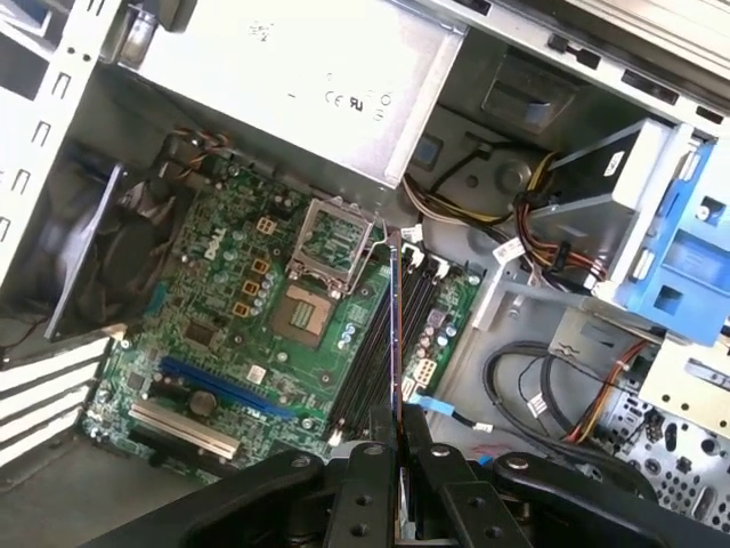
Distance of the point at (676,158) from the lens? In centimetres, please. 20.2 centimetres or so.
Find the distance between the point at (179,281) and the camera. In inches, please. Estimated at 13.8 inches.
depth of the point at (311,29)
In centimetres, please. Approximately 20.3 centimetres.
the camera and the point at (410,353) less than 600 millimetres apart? Yes.
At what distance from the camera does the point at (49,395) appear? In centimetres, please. The camera is 30.0 centimetres from the point at (49,395).
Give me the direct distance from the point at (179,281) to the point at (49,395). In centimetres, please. I get 11.4 centimetres.
